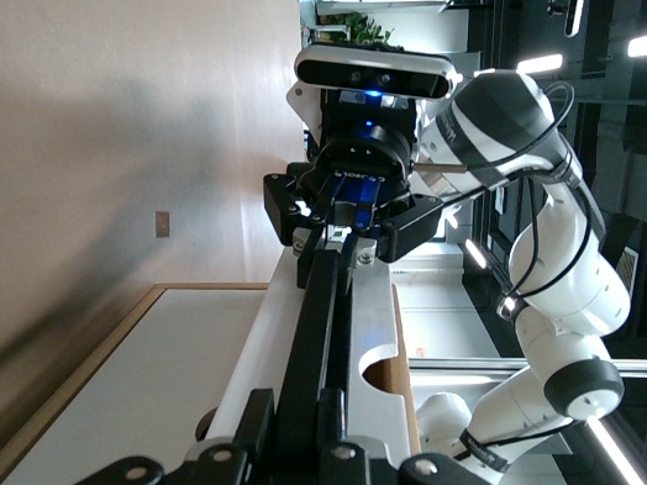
Judge whether the spot at (27,362) lies more than 50 centimetres away from the camera.
No.
Where along the depth axis is the spot at (51,273), counting from the camera, in centimetres? Roughly is fine. Tell me briefly.
28 centimetres or so.
Distance from camera to the spot at (304,183): does it exceed 20 centimetres?
Yes.
